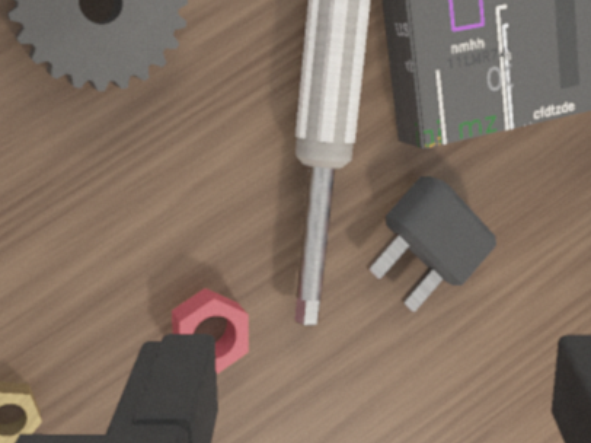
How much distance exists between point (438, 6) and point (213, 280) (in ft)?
0.43

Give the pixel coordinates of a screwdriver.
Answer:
(329,98)

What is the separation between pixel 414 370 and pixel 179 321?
4.35 inches

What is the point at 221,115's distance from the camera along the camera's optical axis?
1.043 feet

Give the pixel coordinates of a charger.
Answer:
(434,238)

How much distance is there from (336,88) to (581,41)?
0.10m

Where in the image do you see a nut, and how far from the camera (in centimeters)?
(213, 306), 31.9 centimeters

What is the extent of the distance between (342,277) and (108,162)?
10.4 cm

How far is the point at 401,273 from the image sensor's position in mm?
358

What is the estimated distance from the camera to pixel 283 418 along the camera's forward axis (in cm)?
35.5

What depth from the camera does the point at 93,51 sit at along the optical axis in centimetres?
27.9

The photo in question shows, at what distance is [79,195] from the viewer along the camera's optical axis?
12.10 inches

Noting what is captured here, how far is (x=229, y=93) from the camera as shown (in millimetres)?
317

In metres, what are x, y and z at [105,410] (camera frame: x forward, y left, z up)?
(0.329, 0.070, -0.070)

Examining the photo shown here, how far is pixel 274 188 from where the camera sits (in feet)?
1.09

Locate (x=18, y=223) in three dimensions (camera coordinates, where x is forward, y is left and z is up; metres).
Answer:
(0.303, 0.095, -0.001)

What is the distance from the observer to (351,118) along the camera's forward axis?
0.31 meters
